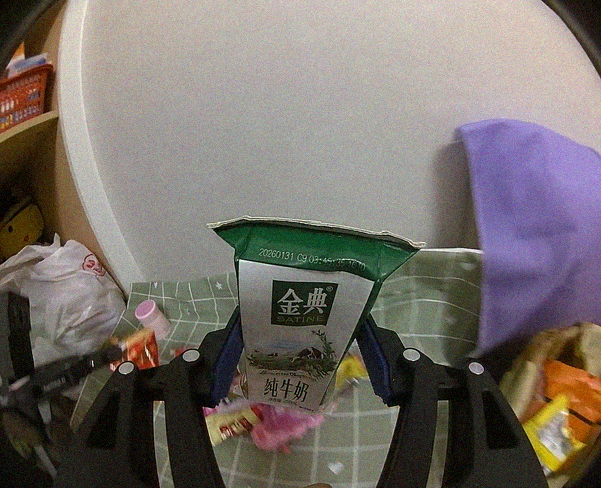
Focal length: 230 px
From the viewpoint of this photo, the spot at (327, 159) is 24 centimeters away.
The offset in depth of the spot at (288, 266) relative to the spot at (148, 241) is -28 centimeters.
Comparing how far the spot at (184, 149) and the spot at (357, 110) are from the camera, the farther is the spot at (184, 149).
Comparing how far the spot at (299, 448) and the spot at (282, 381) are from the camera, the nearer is the spot at (282, 381).
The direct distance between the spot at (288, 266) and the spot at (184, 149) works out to 26 centimeters.
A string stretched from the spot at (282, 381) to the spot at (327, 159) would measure 22 centimeters.
